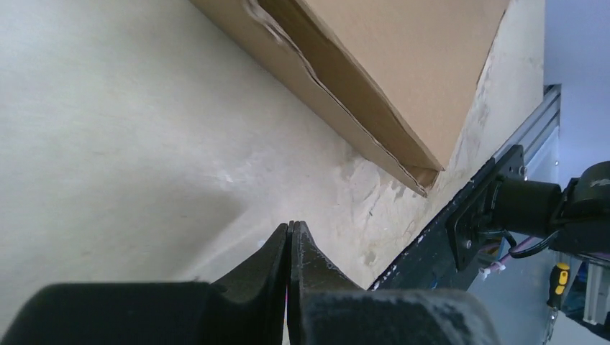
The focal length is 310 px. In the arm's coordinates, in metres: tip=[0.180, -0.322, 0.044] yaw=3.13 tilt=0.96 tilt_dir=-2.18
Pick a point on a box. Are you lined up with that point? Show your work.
Box: pixel (378, 60)
Going straight down, the gripper lands at: (257, 213)
Error right in the image ≈ 0.018 m
Error up in the image ≈ 0.073 m
Image right, in the arm's axes = (cos(yaw), sin(yaw)) = (cos(3.13), sin(3.13)) = (-1.000, 0.012)
Image up, in the arm's axes = (-sin(yaw), cos(yaw)) = (-0.012, -1.000)
Move = error right × image right + error up × image up = 0.018 × (-1.000, 0.012) + 0.073 × (-0.012, -1.000) = (-0.019, -0.073) m
Target = tip + move = (0.180, -0.322) + (-0.019, -0.073) = (0.161, -0.395) m
Length of the move = √((-0.019)² + (-0.073)²) = 0.075 m
Lined up (within 0.02 m)? 0.075 ≥ 0.02, so no
